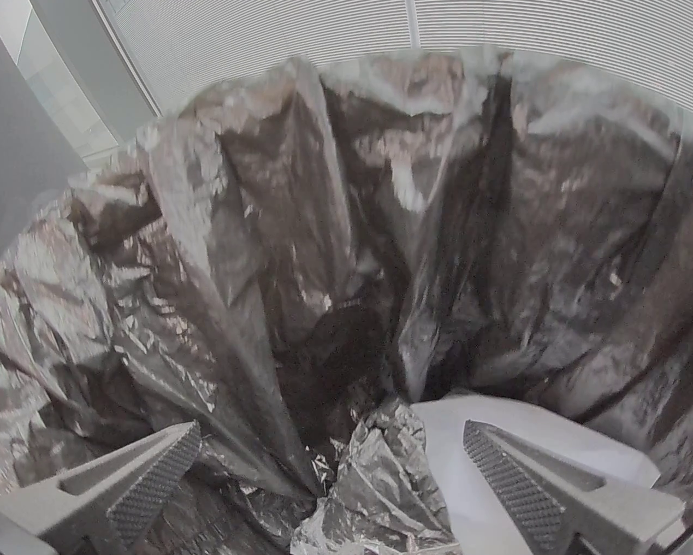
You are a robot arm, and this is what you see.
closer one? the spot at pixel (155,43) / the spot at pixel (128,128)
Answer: spot at pixel (155,43)
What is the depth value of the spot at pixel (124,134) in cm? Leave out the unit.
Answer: 68.0
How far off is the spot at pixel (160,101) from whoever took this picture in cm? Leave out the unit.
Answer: 70.2
